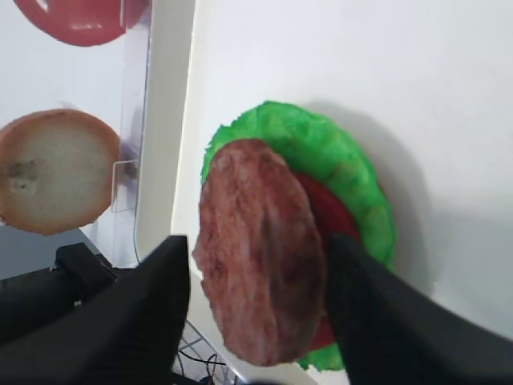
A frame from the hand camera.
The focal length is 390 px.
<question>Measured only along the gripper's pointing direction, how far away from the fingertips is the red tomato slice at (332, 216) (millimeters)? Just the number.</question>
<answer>31</answer>
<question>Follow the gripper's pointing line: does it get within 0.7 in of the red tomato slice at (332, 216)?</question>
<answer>No.</answer>
